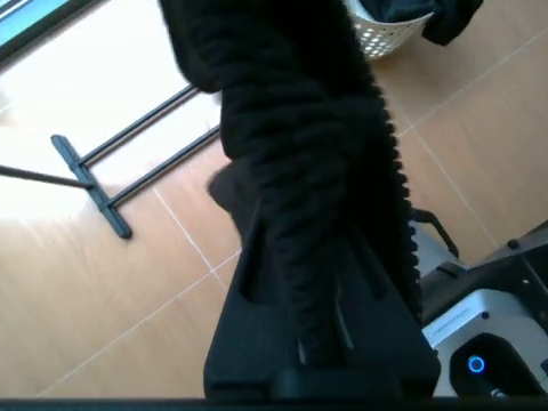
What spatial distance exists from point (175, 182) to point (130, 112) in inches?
10.23

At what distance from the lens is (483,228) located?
4.143 ft

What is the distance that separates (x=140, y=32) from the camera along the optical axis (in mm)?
1173

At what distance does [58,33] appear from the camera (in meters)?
1.145

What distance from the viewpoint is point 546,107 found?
4.229 feet

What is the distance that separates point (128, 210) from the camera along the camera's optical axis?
3.899 feet

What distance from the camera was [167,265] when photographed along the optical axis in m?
1.193

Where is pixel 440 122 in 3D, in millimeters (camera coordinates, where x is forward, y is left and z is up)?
(1261, -557, 280)

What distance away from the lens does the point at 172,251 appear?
1.196m

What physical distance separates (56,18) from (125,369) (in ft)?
3.640

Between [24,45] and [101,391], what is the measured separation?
1.103m

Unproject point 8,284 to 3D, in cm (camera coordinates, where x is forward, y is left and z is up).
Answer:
(115.4, 83.5, -24.9)

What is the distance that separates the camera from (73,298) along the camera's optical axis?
116.9cm

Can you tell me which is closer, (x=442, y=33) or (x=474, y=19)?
(x=442, y=33)

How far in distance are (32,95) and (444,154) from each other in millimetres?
1340

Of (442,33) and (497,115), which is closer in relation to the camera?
(442,33)

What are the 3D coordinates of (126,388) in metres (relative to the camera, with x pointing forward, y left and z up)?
(1.170, 0.470, -0.580)

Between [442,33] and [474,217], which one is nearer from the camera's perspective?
[442,33]

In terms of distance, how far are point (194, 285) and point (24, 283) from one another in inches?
20.91

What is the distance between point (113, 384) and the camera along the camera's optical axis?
1.169 metres

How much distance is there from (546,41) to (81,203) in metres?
1.669
